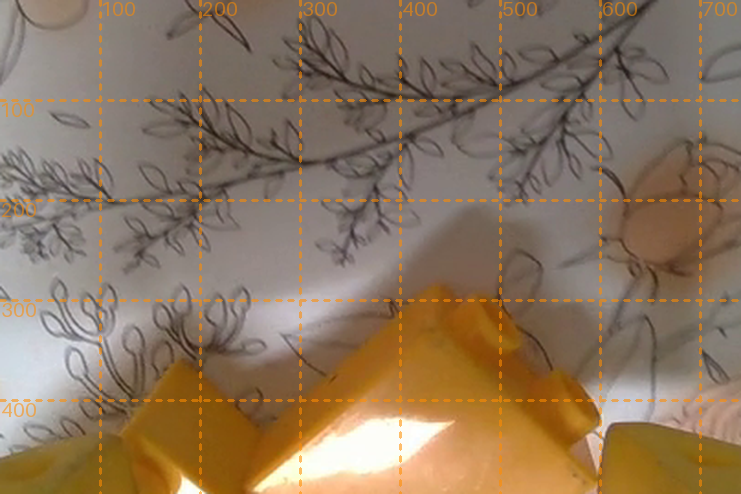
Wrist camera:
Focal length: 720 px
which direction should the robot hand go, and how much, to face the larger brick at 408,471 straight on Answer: I'd say 0.6 centimeters to the right and 0.4 centimeters down.
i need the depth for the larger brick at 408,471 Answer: 9.6 centimeters, roughly.
